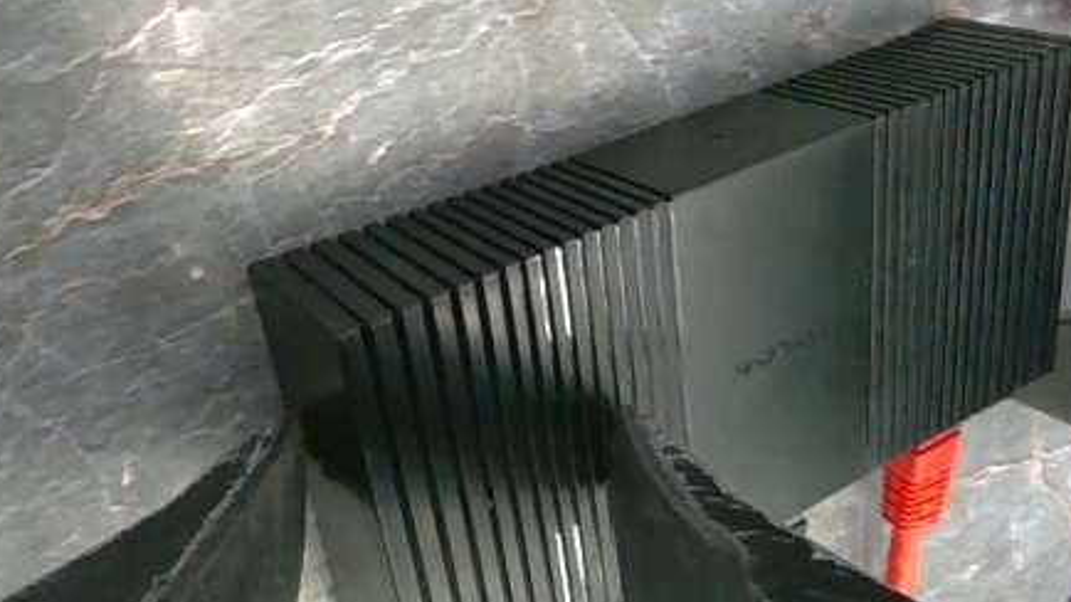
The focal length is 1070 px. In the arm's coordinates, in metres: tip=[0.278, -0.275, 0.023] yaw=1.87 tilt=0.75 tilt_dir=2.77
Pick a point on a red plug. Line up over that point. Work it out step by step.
Red plug: at (911, 521)
Going straight down, the gripper lands at: (459, 442)
Offset right in the picture ≈ 0.109 m
Offset up in the picture ≈ -0.045 m
Picture right, in the arm's axes = (cos(yaw), sin(yaw)) = (cos(1.87), sin(1.87)) = (-0.295, 0.956)
Picture up, in the arm's axes = (-sin(yaw), cos(yaw)) = (-0.956, -0.295)
Move = offset right * picture right + offset up * picture up = 0.109 * (-0.295, 0.956) + (-0.045) * (-0.956, -0.295) = (0.011, 0.117) m
Goal = tip + move = (0.278, -0.275) + (0.011, 0.117) = (0.289, -0.158) m
Distance to move = sqrt(0.011^2 + 0.117^2) = 0.118 m
Already lined up (within 0.02 m)? 0.118 >= 0.02, so no
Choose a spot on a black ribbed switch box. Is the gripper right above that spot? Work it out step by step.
Black ribbed switch box: at (766, 275)
Going straight down, the gripper lands at: (459, 442)
Offset right in the picture ≈ 0.046 m
Offset up in the picture ≈ 0.020 m
Picture right, in the arm's axes = (cos(yaw), sin(yaw)) = (cos(1.87), sin(1.87)) = (-0.295, 0.956)
Picture up, in the arm's axes = (-sin(yaw), cos(yaw)) = (-0.956, -0.295)
Move = offset right * picture right + offset up * picture up = 0.046 * (-0.295, 0.956) + 0.020 * (-0.956, -0.295) = (-0.033, 0.038) m
Goal = tip + move = (0.278, -0.275) + (-0.033, 0.038) = (0.245, -0.237) m
Distance to move = sqrt((-0.033)^2 + 0.038^2) = 0.050 m
Lined up (within 0.02 m)? 0.050 >= 0.02, so no
